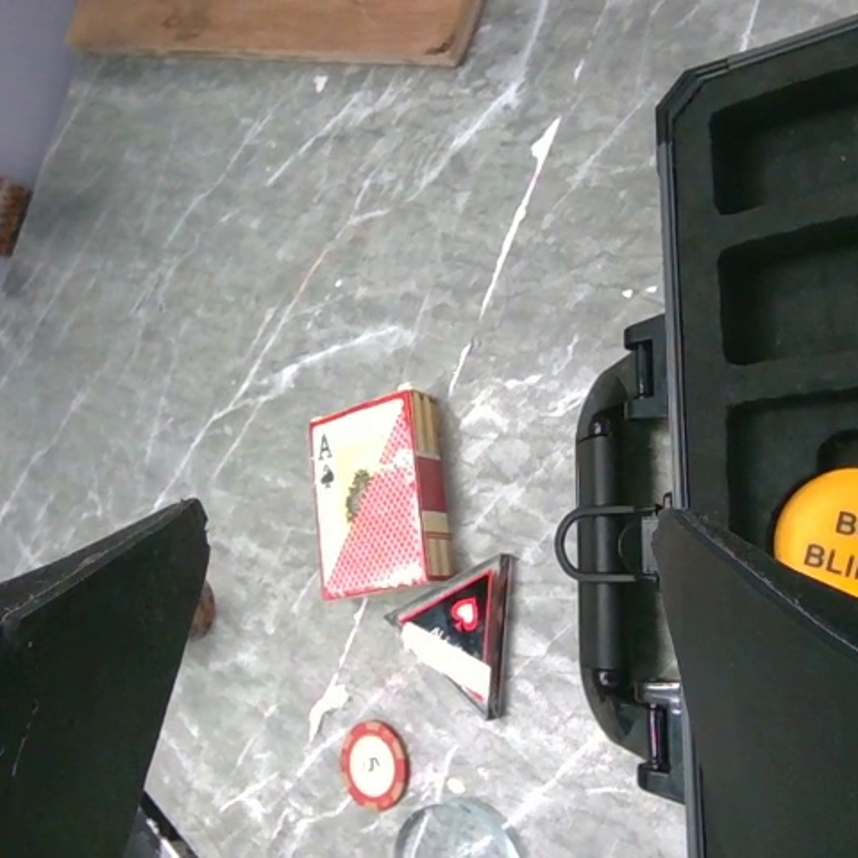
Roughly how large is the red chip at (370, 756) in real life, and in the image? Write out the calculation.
Real size ≈ 3.9 cm
Edges: (358, 726), (392, 807)
Size in the image = √((392 - 358)² + (807 - 726)²) = 88 px
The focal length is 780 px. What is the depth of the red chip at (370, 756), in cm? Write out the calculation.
Depth = focal length × real size / size in the image = 780 × 3.9 / 88 = 34.6 cm
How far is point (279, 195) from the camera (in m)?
0.475
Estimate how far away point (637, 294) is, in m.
0.329
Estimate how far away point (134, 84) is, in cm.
60.0
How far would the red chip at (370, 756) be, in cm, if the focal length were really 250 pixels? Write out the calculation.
Depth = focal length × real size / size in the image = 250 × 3.9 / 88 = 11.1 cm
